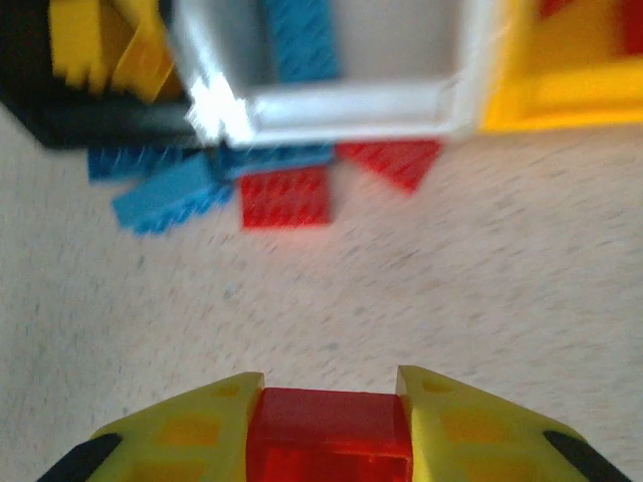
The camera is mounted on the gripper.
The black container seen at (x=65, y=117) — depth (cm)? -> 21.1
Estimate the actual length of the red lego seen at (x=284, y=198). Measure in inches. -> 1.9
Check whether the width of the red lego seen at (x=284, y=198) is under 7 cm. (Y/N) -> Y
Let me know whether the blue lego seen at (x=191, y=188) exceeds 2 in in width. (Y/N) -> N
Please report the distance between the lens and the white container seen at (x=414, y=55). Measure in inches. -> 8.2
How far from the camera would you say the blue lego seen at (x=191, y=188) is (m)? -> 0.210
